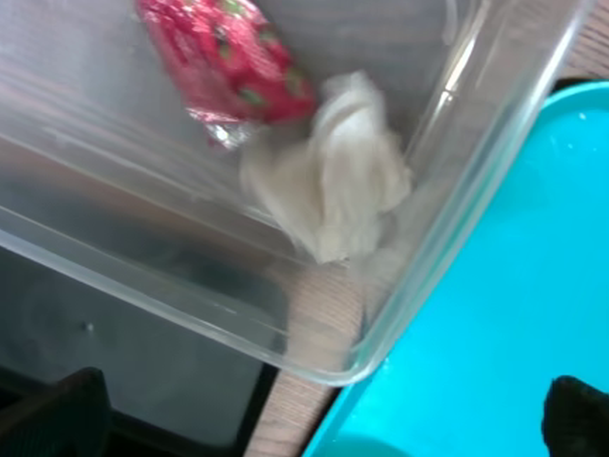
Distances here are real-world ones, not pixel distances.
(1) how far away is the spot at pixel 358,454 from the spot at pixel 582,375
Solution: 6.3 in
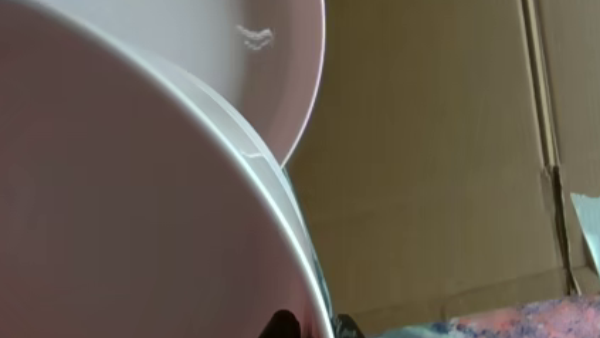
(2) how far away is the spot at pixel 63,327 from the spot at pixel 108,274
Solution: 0.8 in
